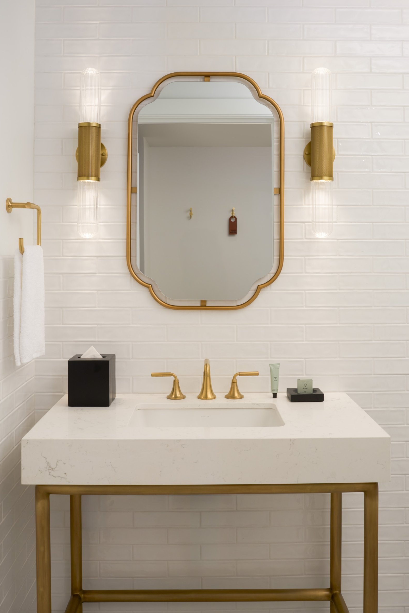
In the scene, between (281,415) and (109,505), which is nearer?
(281,415)

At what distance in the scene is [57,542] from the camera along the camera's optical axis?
2084 mm

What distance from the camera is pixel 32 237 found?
2026 mm

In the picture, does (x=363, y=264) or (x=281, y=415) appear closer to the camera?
(x=281, y=415)

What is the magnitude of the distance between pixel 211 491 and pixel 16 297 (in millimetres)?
881

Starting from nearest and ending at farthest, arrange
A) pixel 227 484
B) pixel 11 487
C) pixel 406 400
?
1. pixel 227 484
2. pixel 11 487
3. pixel 406 400

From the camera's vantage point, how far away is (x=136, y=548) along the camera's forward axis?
2.09 metres

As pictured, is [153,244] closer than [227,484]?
No

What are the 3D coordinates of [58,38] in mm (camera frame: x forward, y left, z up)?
(2028, 570, 1049)

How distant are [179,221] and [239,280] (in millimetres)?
330

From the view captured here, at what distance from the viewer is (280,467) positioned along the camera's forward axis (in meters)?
1.52

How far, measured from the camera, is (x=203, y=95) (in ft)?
6.67

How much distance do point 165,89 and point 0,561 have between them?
180 cm

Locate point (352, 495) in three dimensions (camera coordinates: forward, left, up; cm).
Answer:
(211, -61, -78)

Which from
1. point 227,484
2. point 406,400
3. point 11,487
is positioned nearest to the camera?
point 227,484

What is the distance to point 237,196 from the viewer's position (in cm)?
204

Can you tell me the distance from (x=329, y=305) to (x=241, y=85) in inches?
36.8

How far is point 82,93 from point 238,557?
76.4 inches

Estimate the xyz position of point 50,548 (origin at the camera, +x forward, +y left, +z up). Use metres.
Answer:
(1.99, 0.60, -0.94)

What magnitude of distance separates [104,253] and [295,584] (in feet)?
5.13

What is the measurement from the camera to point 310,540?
6.92ft

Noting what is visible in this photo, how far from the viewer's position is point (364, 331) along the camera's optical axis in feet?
6.87

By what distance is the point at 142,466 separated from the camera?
1502 millimetres
